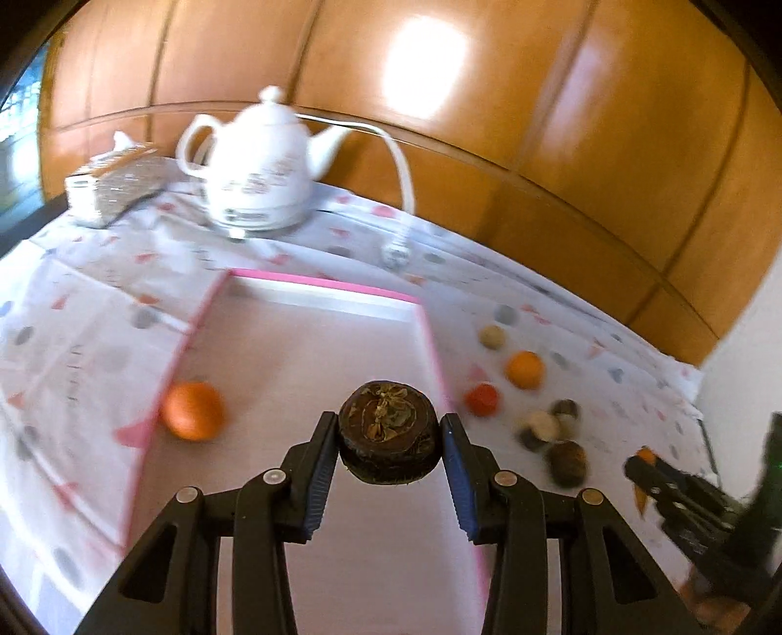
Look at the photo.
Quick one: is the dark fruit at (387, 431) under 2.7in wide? Yes.
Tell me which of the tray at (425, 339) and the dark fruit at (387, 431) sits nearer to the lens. The dark fruit.
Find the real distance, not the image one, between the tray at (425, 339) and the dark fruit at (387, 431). 15.3cm.
